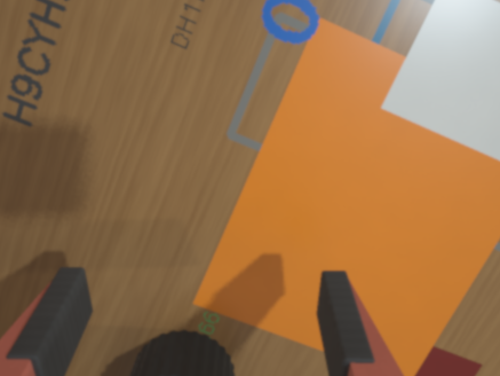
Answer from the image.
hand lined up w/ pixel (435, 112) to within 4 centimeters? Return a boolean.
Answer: False
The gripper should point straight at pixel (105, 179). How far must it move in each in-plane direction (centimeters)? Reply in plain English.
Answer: Move the gripper 3.2 centimeters left and 1.9 centimeters up.
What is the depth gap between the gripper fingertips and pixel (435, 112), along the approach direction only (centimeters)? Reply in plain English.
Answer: 3.4 centimeters or so.
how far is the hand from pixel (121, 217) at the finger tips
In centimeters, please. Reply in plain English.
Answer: Distance is 3.9 centimeters.
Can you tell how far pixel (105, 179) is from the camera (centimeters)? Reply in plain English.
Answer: Somewhere near 13.1 centimeters.
